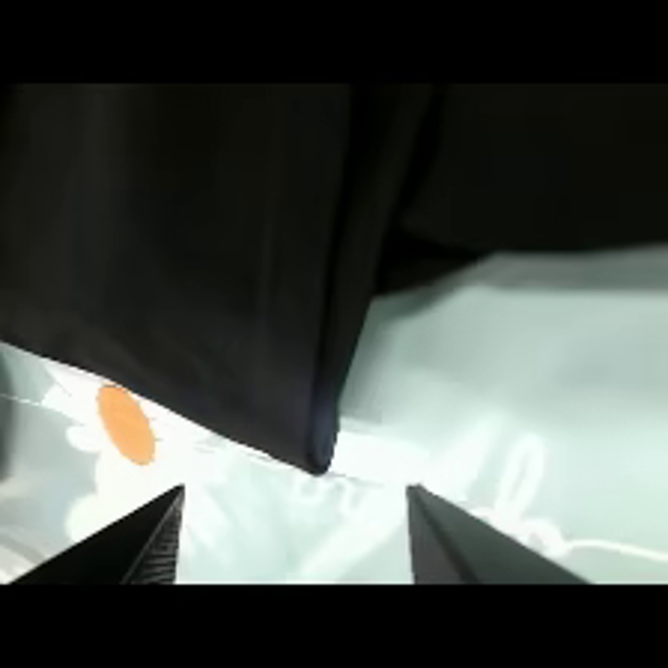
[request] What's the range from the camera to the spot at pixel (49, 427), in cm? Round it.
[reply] 37 centimeters.
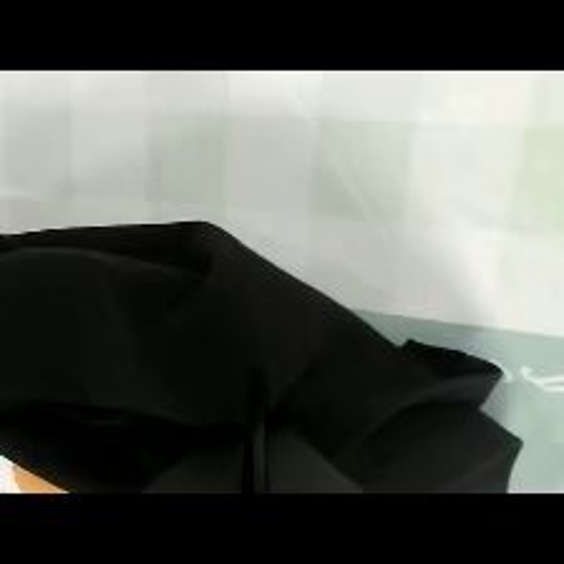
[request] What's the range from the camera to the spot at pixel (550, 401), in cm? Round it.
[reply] 24 centimeters.
